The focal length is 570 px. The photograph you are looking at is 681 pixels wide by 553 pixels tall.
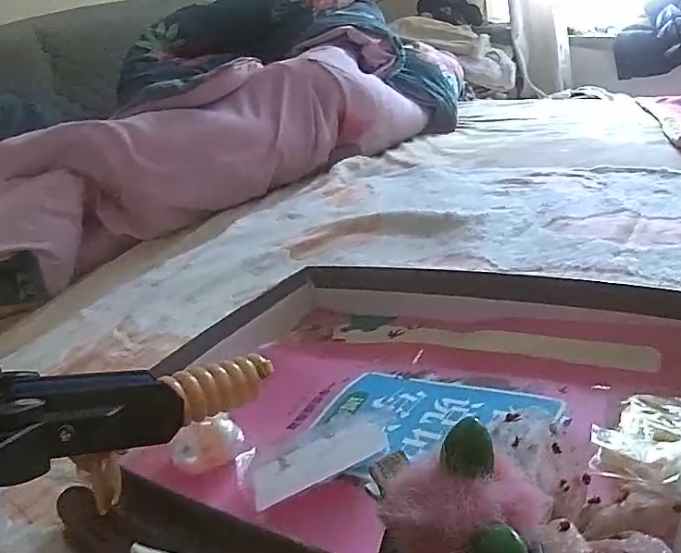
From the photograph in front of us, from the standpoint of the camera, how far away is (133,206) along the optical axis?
2.675 feet

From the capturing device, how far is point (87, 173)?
0.79 meters

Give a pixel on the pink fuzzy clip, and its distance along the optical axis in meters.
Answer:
(462, 518), 0.097 meters

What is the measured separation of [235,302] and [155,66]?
902mm

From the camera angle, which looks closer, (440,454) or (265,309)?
(440,454)

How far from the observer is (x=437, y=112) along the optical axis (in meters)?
1.25

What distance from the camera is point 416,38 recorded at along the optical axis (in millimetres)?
2313

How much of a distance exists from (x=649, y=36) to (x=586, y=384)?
267.4 cm

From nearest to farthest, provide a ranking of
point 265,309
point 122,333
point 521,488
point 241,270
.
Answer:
point 521,488 < point 265,309 < point 122,333 < point 241,270

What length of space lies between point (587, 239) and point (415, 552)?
0.44 metres

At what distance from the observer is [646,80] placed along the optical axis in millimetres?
2338

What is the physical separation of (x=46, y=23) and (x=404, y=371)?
1.62 meters

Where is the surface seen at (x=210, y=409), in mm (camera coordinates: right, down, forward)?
(-42, 40, 175)

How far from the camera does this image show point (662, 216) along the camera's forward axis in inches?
19.54

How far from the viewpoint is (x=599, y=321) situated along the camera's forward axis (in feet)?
1.03

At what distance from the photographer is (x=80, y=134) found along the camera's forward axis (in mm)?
783

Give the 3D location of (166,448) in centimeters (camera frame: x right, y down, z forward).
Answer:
(-10.3, 9.3, 30.7)

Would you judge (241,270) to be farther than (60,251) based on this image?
No
